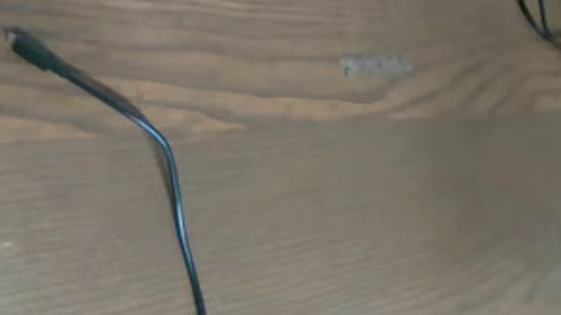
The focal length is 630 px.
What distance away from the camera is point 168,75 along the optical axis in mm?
386

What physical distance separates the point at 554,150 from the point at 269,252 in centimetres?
38.6

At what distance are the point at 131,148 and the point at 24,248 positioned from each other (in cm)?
8.2

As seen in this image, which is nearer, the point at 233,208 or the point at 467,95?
the point at 233,208

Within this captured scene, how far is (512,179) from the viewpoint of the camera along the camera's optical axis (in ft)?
1.963

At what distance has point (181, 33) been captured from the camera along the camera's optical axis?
1.304ft

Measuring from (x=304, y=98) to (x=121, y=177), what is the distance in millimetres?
154

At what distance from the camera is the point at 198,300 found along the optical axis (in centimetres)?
37.3

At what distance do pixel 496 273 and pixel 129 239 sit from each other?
350 millimetres

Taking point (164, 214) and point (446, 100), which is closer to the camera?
point (164, 214)

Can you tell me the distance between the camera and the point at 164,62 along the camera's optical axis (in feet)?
1.266

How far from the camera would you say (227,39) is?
16.47 inches

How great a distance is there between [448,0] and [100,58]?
35.5 cm

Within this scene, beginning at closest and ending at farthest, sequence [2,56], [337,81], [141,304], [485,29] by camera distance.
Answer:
[2,56], [141,304], [337,81], [485,29]

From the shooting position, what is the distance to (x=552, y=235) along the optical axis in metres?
0.625

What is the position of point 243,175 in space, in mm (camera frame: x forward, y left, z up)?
(408, 25, -12)

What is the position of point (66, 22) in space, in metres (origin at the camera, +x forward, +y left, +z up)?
(0.351, 0.122, 0.077)

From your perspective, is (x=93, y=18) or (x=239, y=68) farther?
(x=239, y=68)

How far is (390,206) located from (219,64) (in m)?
0.178

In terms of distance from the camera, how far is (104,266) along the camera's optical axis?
342mm

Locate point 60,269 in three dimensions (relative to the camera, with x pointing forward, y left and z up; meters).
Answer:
(0.327, 0.116, -0.059)

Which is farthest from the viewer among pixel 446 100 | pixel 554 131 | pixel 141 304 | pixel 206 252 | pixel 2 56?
pixel 554 131

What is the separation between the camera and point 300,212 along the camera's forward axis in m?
0.434
